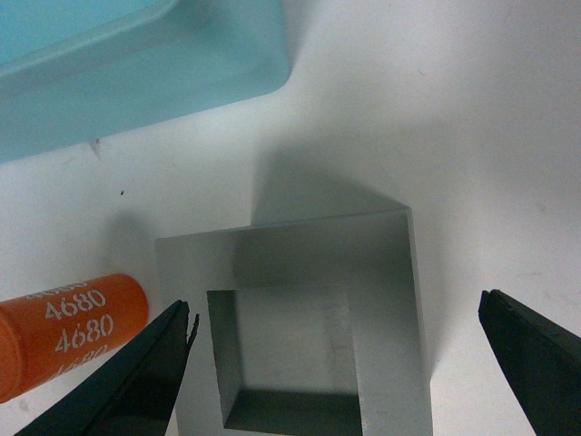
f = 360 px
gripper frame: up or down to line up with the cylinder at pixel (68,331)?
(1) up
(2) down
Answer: 2
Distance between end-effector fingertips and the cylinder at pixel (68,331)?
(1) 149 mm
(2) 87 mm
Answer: 1
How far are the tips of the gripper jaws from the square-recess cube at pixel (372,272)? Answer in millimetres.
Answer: 20 mm
